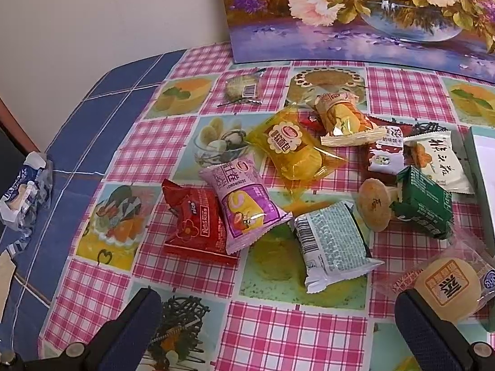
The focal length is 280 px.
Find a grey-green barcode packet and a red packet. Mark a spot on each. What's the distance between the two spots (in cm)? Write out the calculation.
Grey-green barcode packet: pixel (336, 252), depth ~ 21.9 cm
Red packet: pixel (199, 236), depth ~ 22.9 cm
Offset across the image ~ 11.5 cm
Depth offset = 22.9 - 21.9 = 1.0 cm
Total distance = sqrt(offset across the image**2 + depth offset**2) = sqrt(11.5**2 + 1.0**2) = 11.5 cm
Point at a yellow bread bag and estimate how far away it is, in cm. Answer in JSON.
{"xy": [299, 157], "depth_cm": 26.4}
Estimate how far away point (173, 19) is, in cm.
48.4
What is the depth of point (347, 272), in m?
0.218
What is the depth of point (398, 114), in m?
0.323
